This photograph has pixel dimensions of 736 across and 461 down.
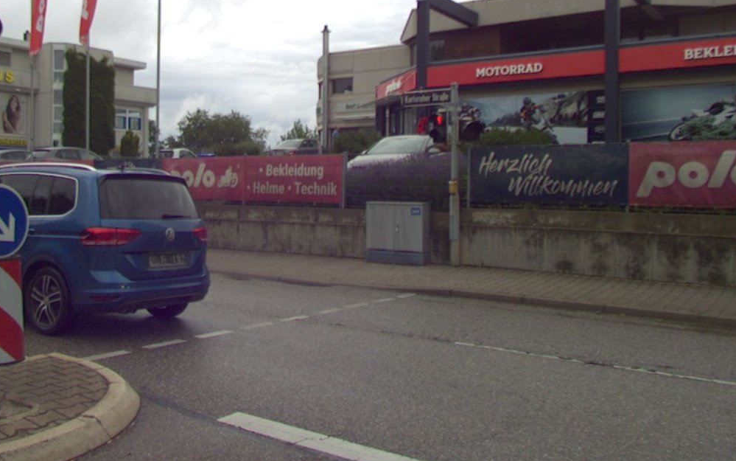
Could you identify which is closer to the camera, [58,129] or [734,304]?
[734,304]

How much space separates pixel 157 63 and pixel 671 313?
12941 mm

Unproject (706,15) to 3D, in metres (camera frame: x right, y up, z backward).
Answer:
(14.56, 9.22, -35.01)

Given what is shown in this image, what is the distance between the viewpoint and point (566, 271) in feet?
41.0

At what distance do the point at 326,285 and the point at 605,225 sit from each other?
14.3 ft

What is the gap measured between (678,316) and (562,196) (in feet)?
11.1

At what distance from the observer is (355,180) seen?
14.7 meters

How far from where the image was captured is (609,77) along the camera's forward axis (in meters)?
27.8

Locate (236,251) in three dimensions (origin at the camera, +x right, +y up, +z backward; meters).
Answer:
(-1.20, -0.20, -6.72)

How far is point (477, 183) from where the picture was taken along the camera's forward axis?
13.3m

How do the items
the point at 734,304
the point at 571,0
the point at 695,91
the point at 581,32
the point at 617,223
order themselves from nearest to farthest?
the point at 734,304
the point at 617,223
the point at 695,91
the point at 571,0
the point at 581,32

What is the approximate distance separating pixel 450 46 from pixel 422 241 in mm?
25554

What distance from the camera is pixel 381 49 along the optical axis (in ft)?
134

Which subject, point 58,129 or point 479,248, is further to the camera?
point 58,129

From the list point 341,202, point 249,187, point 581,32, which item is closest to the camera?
point 341,202

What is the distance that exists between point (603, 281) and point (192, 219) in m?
7.38

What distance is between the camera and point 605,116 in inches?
1119

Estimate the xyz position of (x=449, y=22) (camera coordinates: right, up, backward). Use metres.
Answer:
(3.89, 9.88, -36.59)

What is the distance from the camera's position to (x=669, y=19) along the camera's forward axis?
35.6 m

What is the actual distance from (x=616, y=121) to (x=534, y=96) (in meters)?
3.14

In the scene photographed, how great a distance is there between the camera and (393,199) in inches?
555

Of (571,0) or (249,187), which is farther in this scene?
(571,0)

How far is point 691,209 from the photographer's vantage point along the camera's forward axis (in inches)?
468
